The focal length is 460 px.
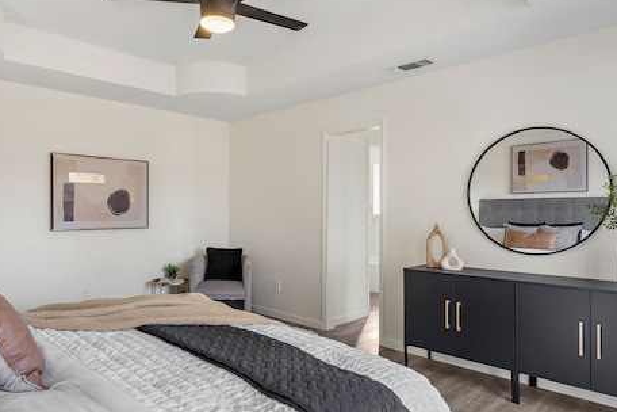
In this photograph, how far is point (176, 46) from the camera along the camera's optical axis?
3987 mm

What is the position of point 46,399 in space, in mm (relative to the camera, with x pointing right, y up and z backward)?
(-790, -582, -1316)

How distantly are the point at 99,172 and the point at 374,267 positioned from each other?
4.27m

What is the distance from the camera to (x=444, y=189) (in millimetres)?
3888

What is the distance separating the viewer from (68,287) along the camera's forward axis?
4.38 meters

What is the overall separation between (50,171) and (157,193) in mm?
1150

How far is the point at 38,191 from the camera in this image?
419 centimetres

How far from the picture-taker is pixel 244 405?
4.52 feet

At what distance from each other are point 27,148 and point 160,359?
333 cm

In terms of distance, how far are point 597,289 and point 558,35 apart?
5.56 ft

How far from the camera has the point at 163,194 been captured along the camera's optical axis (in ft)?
16.9

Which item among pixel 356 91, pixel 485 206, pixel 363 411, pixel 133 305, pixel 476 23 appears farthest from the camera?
pixel 356 91

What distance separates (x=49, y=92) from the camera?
4.24 meters

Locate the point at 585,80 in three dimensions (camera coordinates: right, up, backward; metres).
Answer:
(1.84, 0.84, -3.24)

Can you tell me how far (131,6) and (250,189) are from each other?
2.68 m

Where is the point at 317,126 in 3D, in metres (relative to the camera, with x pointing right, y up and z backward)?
(0.08, 0.82, -4.82)

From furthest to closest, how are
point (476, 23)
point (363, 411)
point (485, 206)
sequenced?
point (485, 206)
point (476, 23)
point (363, 411)

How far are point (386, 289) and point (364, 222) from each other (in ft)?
4.06

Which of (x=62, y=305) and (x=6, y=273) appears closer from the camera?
(x=62, y=305)

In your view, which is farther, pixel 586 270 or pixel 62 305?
pixel 586 270

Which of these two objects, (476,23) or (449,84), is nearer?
(476,23)

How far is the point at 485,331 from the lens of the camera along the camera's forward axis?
3.23 m

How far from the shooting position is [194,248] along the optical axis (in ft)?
17.8
